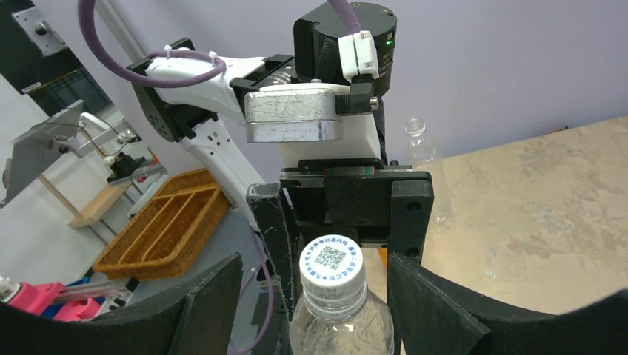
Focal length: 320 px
### A graduated filter darkens the photo progressively toward its bottom edge. Which of the bottle at [423, 157] or the white cap at [332, 268] gets darkened more?
The white cap

### Would the bottle at [423, 157] be left of centre in a horizontally flipped copy of this image?
Yes

### To move the bottle at [423, 157] toward the middle of the image, do I slide it left or right?
Left

